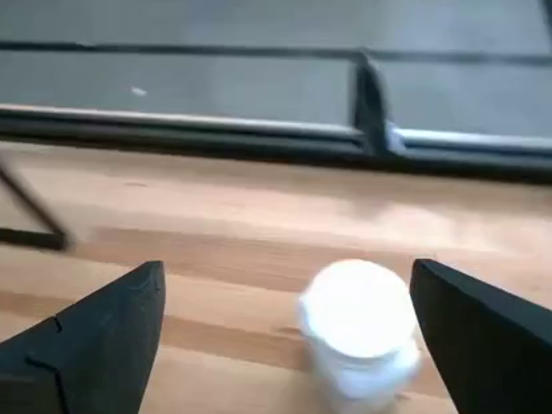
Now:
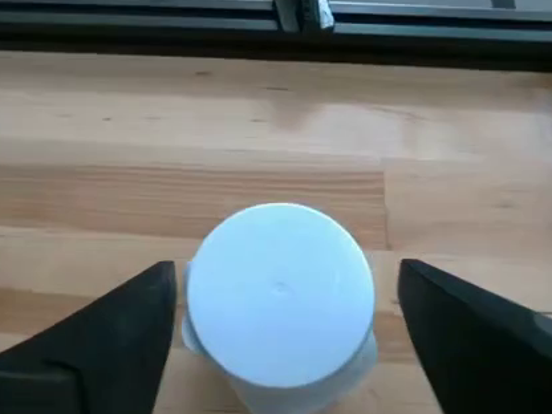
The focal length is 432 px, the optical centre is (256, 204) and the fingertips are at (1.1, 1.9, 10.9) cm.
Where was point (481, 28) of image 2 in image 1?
[516, 157]
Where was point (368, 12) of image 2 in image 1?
[431, 144]
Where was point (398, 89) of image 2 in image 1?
[451, 198]
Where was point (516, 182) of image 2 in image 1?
[545, 272]
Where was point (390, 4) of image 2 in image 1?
[451, 135]
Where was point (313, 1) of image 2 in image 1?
[387, 134]
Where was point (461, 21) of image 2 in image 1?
[501, 153]
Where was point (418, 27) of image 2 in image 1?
[467, 155]
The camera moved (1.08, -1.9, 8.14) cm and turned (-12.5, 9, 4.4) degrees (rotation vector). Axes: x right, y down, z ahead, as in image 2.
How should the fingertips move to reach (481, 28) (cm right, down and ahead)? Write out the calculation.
Same point in image 1: (516, 157)
Lens distortion: small
Corrected for the turn = (516, 157) rotated by (12.5, -9, -4.4) degrees = (434, 48)
Disparity in x = 434 - 481 = -47 px
Pixels from centre = 434 - 256 = 178 px
Depth = (focal length · move right - pixels from centre · move ahead) / disparity = (432 · 1.08 - 178 · 8.14) / (-47) = (466.56 - 1448.92) / (-47) = -982.36 / (-47) = 20.9 cm
Right of the camera = (x - centre x) · depth / focal length = (481 - 256) · 20.9 / 432 = 10.9 cm
Down from the camera = (y - centre y) · depth / focal length = (28 - 204) · 20.9 / 432 = -8.5 cm
From the fingertips = (right, down, depth) - fingertips = (10.9, -8.5, 20.9) - (1.1, 1.9, 10.9) = (9.8, -10.4, 10.0) cm
Would the fingertips close on that exact spot? no
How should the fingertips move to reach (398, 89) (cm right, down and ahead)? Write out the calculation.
Same point in image 1: (451, 198)
Lens distortion: small
Corrected for the turn = (451, 198) rotated by (12.5, -9, -4.4) degrees = (374, 93)
Disparity in x = 374 - 398 = -24 px
Pixels from centre = 374 - 256 = 118 px
Depth = (focal length · move right - pixels from centre · move ahead) / disparity = (432 · 1.08 - 118 · 8.14) / (-24) = (466.56 - 960.52) / (-24) = -493.96 / (-24) = 20.6 cm
Right of the camera = (x - centre x) · depth / focal length = (398 - 256) · 20.6 / 432 = 6.8 cm
Down from the camera = (y - centre y) · depth / focal length = (89 - 204) · 20.6 / 432 = -5.5 cm
From the fingertips = (right, down, depth) - fingertips = (6.8, -5.5, 20.6) - (1.1, 1.9, 10.9) = (5.7, -7.4, 9.7) cm
Would the fingertips close on that exact spot? no
